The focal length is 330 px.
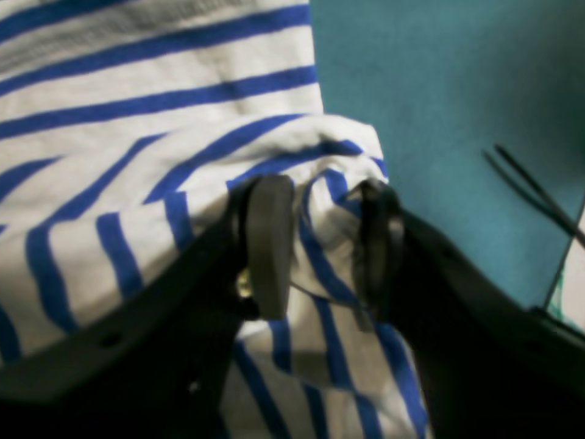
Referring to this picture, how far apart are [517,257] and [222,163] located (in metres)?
0.109

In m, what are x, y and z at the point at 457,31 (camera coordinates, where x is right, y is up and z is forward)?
(0.055, 0.062, 0.105)

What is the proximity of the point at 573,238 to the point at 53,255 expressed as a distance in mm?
170

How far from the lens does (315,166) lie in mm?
104

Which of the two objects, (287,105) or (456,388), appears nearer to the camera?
(456,388)

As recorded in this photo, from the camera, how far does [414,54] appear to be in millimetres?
106

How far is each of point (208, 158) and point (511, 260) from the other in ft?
0.365

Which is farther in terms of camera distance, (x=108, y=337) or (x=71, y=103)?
(x=71, y=103)

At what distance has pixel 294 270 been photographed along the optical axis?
4.29 inches

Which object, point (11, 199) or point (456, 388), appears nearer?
point (456, 388)

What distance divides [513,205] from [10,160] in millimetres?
166

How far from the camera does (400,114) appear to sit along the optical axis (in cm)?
10.9

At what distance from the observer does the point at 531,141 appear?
0.109 metres

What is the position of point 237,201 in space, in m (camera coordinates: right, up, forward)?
(-0.014, 0.005, 0.091)

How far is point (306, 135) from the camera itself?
0.105 meters

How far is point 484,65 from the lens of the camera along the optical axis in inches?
4.19

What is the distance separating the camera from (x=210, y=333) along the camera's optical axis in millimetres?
80

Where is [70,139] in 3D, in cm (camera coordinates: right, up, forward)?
(-6.9, 2.5, 11.0)

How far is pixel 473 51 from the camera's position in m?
0.106

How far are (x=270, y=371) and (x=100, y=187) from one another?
80 mm

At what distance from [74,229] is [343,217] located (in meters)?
0.079
